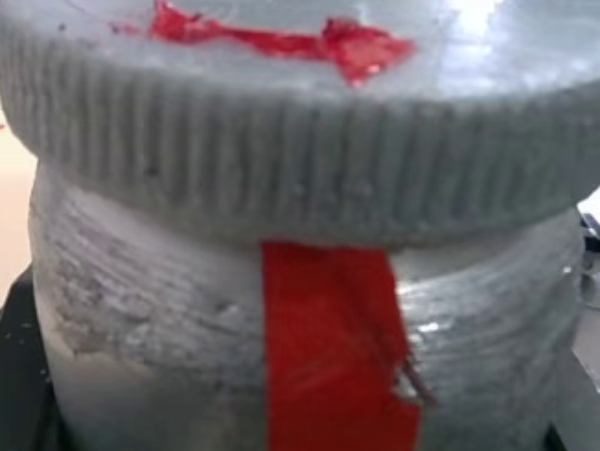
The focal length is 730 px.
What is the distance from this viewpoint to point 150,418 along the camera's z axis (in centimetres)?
5.6

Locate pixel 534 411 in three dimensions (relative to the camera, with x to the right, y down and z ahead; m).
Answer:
(0.019, 0.015, 0.063)

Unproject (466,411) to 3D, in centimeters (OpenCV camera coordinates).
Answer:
(1.3, 1.4, 5.8)

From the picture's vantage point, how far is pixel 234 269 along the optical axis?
5.4 cm

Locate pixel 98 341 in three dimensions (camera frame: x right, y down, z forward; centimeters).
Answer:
(-1.6, 0.9, 5.6)

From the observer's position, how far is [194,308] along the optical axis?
0.177 ft

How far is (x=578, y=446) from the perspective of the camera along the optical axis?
66mm

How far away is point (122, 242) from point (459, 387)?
28 millimetres

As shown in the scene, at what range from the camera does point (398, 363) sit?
56 mm

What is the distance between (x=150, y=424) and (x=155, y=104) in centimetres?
2.5

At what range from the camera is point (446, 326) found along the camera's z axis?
0.187ft

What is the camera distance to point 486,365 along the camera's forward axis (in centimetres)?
5.9

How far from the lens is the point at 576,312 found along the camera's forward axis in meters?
0.066

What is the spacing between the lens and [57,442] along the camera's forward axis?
6.3 centimetres

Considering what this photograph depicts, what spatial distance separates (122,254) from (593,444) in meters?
0.043

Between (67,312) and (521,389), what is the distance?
0.122ft
